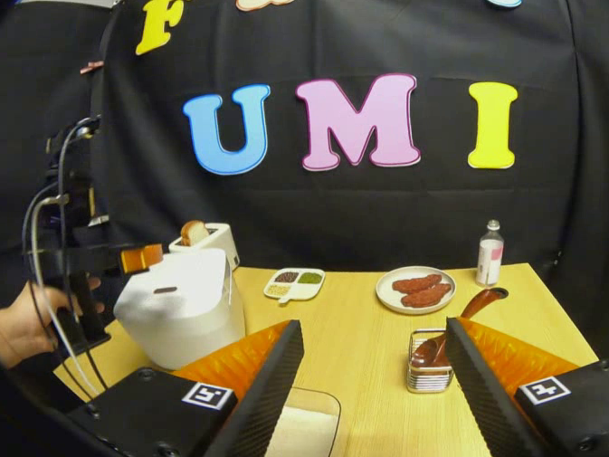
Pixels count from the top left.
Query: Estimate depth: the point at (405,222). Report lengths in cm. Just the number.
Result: 84.7
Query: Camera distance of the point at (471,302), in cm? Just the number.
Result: 38.2
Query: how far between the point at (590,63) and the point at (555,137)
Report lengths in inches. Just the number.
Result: 14.4
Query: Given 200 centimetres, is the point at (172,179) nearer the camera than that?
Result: Yes.
